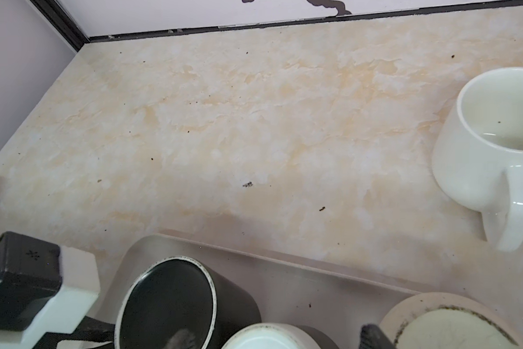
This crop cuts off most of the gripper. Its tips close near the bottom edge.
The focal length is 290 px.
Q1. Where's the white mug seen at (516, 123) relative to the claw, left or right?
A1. right

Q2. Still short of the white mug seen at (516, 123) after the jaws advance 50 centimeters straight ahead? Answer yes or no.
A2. no

